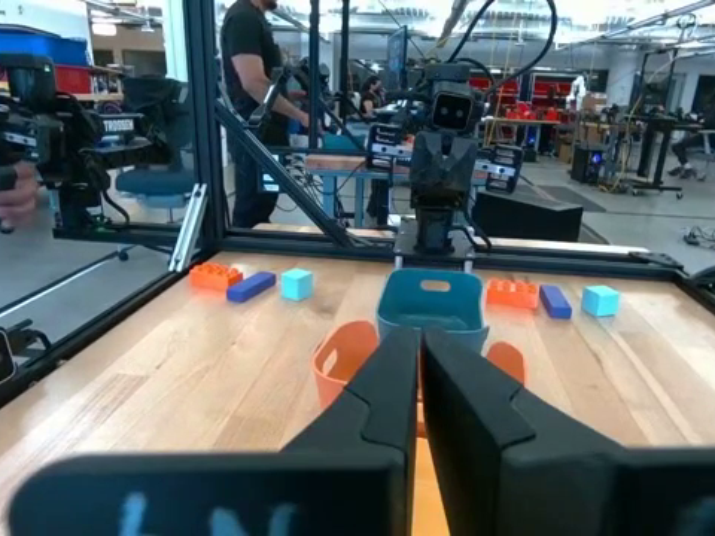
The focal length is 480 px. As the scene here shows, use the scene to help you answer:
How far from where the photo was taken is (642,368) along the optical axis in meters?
0.464

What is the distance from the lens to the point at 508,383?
0.243 ft

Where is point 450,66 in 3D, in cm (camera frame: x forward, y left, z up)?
(61.8, -12.2, 26.5)

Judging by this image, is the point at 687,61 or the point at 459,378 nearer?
the point at 459,378

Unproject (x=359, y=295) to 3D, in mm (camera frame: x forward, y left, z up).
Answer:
(625, -4, -35)

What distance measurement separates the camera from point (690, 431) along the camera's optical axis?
1.229 ft

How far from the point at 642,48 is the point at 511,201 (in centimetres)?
329.8

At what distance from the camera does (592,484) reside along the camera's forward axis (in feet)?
0.128

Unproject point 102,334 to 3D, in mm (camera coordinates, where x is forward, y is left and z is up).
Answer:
(508, 265, -69)

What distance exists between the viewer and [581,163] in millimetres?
4867

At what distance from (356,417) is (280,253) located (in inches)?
28.45

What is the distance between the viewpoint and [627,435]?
368mm

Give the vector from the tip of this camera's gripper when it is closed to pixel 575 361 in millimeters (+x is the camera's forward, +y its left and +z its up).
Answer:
(369, -207, -77)

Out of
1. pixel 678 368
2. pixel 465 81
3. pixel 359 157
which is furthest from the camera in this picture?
pixel 359 157

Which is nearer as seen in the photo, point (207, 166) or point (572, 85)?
point (207, 166)

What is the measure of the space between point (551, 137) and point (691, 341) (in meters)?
5.129

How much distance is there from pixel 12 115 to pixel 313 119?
137.9 cm

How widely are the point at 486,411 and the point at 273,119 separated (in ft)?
6.800

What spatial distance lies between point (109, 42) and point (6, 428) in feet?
15.944

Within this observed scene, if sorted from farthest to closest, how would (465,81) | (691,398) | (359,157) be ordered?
(359,157) → (465,81) → (691,398)

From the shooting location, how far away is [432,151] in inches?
22.55

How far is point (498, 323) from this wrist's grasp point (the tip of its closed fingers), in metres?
0.474

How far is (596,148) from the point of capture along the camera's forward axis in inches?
186.59

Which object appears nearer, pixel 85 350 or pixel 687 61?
pixel 85 350

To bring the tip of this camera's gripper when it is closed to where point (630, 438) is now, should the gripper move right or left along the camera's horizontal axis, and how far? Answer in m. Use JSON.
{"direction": "right", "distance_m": 0.198}

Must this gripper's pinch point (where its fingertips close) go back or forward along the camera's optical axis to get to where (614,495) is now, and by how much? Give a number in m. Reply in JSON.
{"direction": "back", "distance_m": 0.073}

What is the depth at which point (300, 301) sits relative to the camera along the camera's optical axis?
0.604 meters
